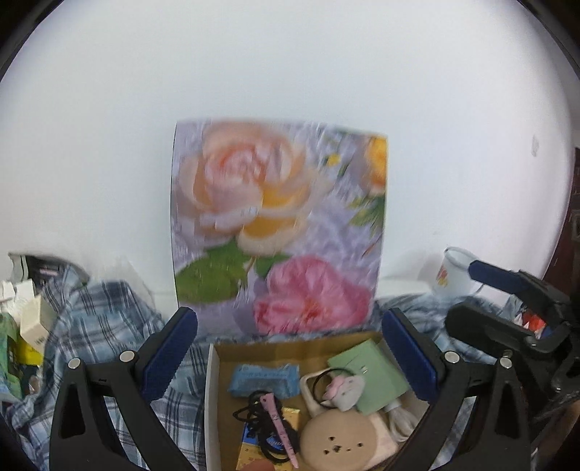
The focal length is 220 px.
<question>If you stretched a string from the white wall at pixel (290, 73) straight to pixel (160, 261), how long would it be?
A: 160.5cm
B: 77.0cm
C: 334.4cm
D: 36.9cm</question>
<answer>D: 36.9cm</answer>
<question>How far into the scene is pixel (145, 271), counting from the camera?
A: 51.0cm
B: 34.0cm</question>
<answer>B: 34.0cm</answer>
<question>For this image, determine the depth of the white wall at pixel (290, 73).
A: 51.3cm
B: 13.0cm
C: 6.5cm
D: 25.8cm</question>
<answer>D: 25.8cm</answer>
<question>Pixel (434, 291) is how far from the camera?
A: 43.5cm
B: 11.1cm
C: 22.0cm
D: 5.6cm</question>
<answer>A: 43.5cm</answer>
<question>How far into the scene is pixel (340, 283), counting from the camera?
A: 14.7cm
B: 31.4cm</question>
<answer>B: 31.4cm</answer>
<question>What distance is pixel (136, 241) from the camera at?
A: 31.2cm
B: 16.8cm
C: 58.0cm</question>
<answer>A: 31.2cm</answer>
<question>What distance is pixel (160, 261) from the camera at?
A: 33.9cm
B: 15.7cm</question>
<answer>A: 33.9cm</answer>
